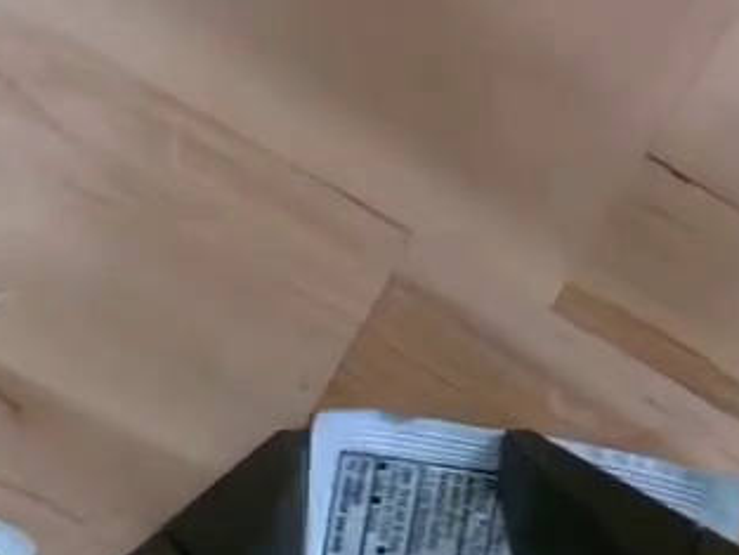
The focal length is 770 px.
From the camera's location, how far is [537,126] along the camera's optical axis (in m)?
0.09

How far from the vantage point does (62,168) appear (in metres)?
0.08

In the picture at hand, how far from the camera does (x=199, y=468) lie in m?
0.09

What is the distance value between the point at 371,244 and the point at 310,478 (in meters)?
0.03

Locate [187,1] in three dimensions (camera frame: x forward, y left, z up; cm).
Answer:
(8.2, 1.9, 2.9)

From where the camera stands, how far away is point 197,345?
0.292ft

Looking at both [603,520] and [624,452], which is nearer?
[603,520]

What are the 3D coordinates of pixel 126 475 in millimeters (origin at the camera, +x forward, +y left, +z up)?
(91, 30, -24)

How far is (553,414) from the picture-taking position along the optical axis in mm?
97

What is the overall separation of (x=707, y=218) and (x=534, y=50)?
0.03 meters

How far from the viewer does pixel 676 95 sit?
9.0 centimetres

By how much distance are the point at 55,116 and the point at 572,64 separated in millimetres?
57

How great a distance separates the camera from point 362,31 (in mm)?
84

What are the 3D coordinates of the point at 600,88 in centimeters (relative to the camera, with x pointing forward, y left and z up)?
(8.9, -2.6, 2.1)

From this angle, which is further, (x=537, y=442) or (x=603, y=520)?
(x=537, y=442)

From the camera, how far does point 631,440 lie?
99 millimetres

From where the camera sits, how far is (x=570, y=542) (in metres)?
0.08

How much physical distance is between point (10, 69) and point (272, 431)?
50 millimetres

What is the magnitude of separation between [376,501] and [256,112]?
5.0 centimetres
